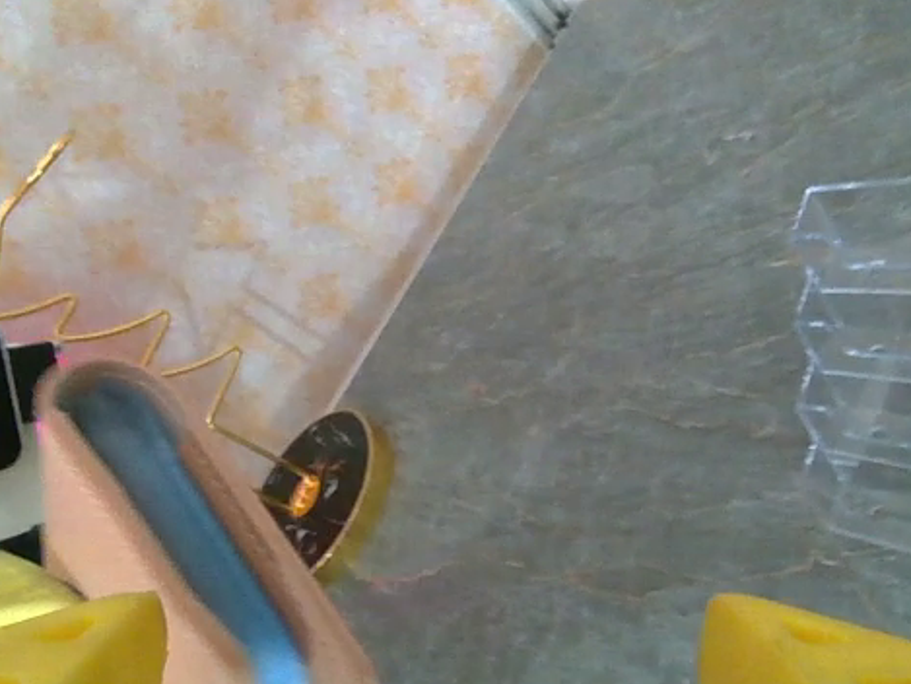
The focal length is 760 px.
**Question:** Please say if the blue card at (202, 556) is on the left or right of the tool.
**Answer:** left

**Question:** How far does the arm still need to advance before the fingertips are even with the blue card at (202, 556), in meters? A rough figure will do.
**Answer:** roughly 0.02 meters

